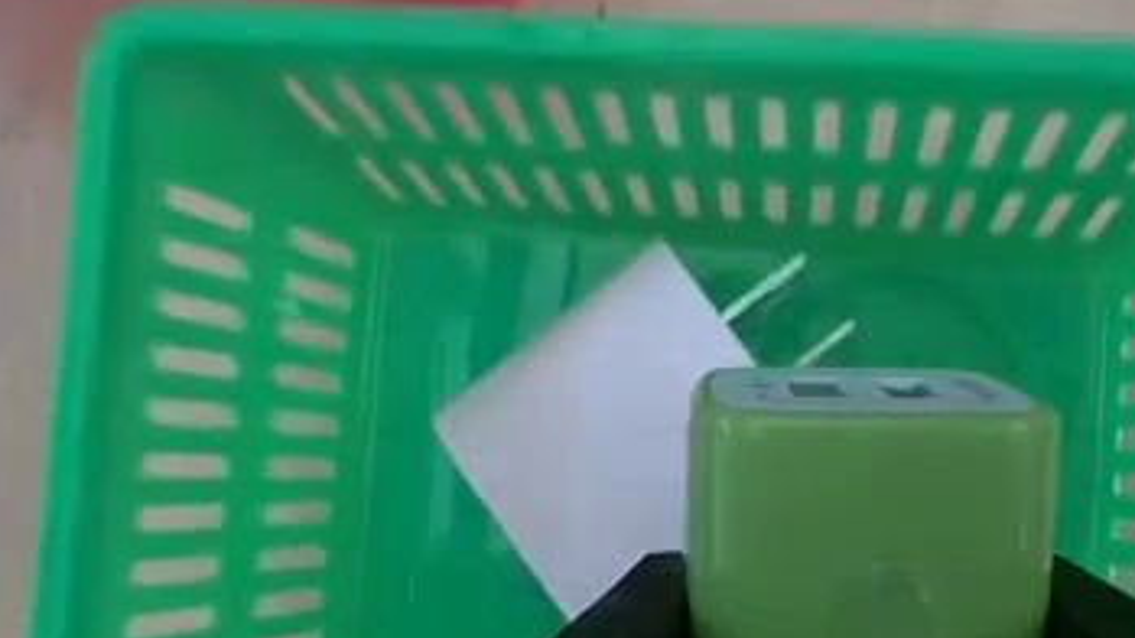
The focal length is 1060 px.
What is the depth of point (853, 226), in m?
0.163
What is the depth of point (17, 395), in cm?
18.4
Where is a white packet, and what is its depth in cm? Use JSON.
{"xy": [603, 424], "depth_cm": 14.5}
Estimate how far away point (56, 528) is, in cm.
12.2
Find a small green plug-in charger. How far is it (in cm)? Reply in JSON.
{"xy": [869, 597], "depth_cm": 8.6}
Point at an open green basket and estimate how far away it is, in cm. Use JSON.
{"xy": [209, 408], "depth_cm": 14.4}
